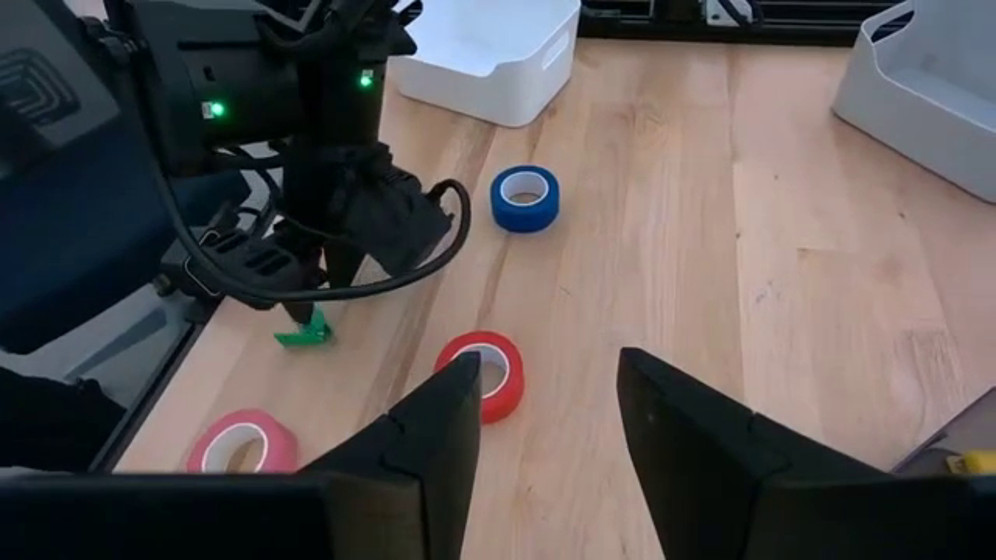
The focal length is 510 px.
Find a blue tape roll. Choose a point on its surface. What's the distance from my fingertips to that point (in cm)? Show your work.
Where the fingertips would meet: pixel (548, 369), depth ≈ 10.9 cm
Blue tape roll: pixel (523, 218), depth ≈ 43.1 cm
Forward = object depth − fingertip depth = 43.1 − 10.9 = 32.2 cm
Right of the fingertips ≈ 1.0 cm
Down from the fingertips ≈ -7.4 cm
Distance = √(forward² + right² + down²) = √(32.2² + 1.0² + (-7.4)²) = 33.1 cm
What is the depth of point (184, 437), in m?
0.359
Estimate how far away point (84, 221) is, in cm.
95.4
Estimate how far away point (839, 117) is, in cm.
49.5
